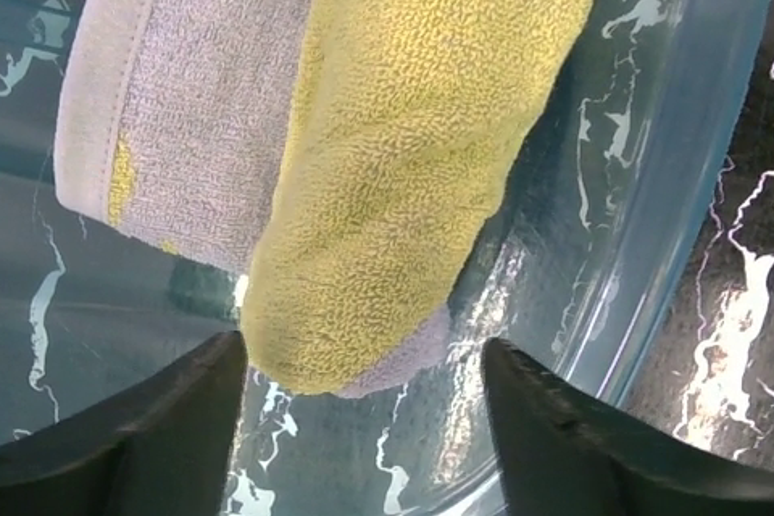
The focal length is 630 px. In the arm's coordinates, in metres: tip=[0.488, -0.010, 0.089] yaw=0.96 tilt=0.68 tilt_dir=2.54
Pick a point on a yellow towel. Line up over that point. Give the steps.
Yellow towel: at (418, 123)
Spot straight below the gripper: (363, 355)
Offset right in the image: about 0.012 m
Offset up in the image: about 0.053 m
Image right, in the arm's axes = (cos(yaw), sin(yaw)) = (cos(0.96), sin(0.96)) = (0.574, 0.819)
Image up, in the arm's axes = (-sin(yaw), cos(yaw)) = (-0.819, 0.574)
Move = offset right * image right + offset up * image up = 0.012 * (0.574, 0.819) + 0.053 * (-0.819, 0.574) = (-0.037, 0.040) m
Target = tip + move = (0.488, -0.010) + (-0.037, 0.040) = (0.451, 0.030) m
Length of the move = sqrt((-0.037)^2 + 0.040^2) = 0.054 m
Lined up before the move (within 0.02 m)? 0.054 >= 0.02, so no
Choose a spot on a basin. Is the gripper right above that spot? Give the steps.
Basin: at (708, 171)
Spot straight below the gripper: (363, 355)
Offset right in the image: about 0.115 m
Offset up in the image: about 0.043 m
Image right, in the arm's axes = (cos(yaw), sin(yaw)) = (cos(0.96), sin(0.96)) = (0.574, 0.819)
Image up, in the arm's axes = (-sin(yaw), cos(yaw)) = (-0.819, 0.574)
Move = offset right * image right + offset up * image up = 0.115 * (0.574, 0.819) + 0.043 * (-0.819, 0.574) = (0.031, 0.119) m
Target = tip + move = (0.488, -0.010) + (0.031, 0.119) = (0.519, 0.109) m
Length of the move = sqrt(0.031^2 + 0.119^2) = 0.123 m
Lined up (within 0.02 m)? 0.123 >= 0.02, so no
